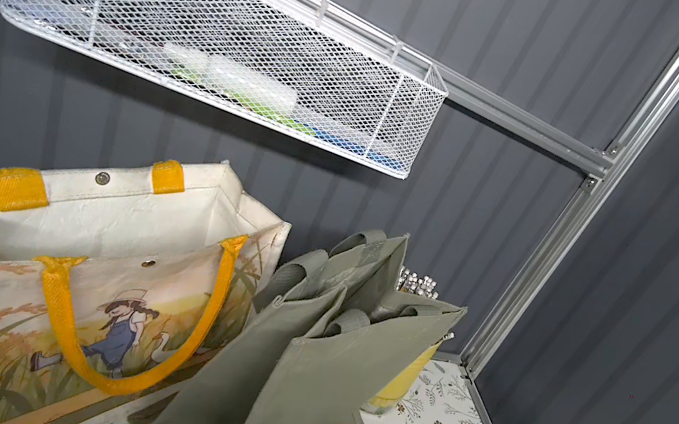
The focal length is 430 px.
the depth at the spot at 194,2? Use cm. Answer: about 42.8 centimeters
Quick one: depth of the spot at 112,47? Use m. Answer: about 0.424 meters
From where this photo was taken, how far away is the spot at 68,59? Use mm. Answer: about 541 millimeters
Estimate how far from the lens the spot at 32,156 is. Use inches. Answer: about 23.3 inches
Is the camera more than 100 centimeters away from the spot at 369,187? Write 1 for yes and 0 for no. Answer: 0
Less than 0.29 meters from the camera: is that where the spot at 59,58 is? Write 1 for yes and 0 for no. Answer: 0
